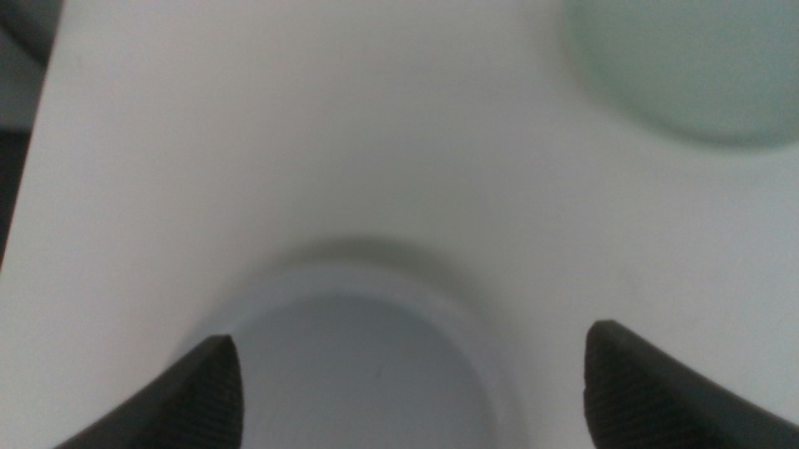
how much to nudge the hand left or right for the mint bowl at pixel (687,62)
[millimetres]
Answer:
I'd say 179 millimetres right.
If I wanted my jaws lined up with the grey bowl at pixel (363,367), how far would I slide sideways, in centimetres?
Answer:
Roughly 2.2 centimetres left.
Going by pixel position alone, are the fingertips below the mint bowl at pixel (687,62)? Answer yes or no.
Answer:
Yes.
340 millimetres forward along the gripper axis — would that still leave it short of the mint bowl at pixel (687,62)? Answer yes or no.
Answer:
no
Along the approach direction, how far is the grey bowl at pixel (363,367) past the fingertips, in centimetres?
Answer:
I'd say 14.8 centimetres.
